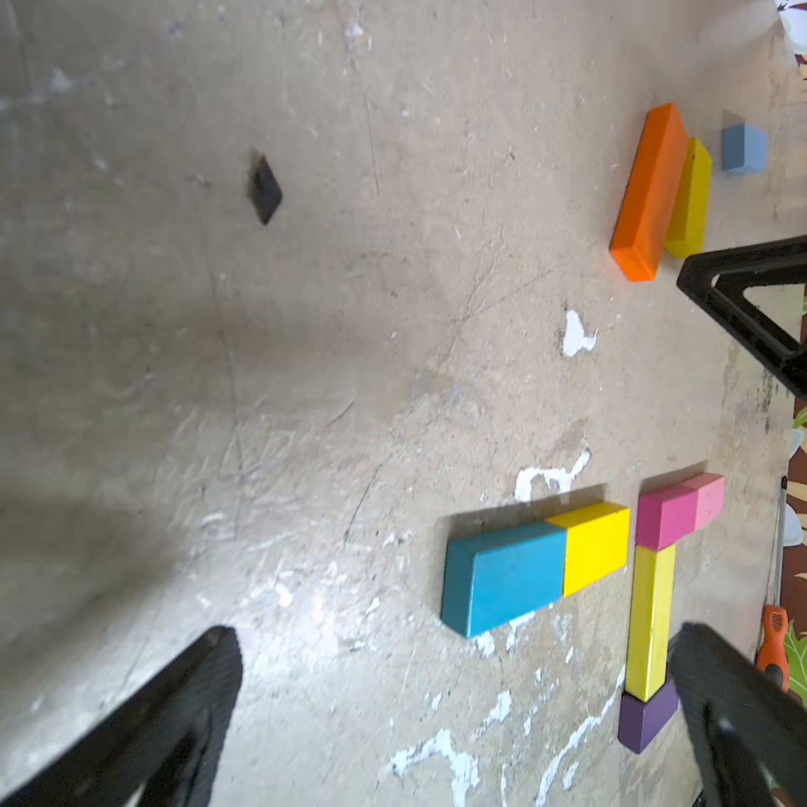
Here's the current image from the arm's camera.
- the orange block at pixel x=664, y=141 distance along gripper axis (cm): 21.4
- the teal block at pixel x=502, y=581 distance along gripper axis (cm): 6.1
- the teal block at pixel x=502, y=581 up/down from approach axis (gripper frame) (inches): 1.9 down
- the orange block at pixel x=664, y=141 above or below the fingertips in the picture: above
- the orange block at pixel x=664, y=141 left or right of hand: right
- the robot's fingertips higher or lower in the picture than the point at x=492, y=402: lower
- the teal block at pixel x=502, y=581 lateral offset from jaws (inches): 0.6 right
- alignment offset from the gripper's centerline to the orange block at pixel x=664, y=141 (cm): 10.8 right and 9.3 up
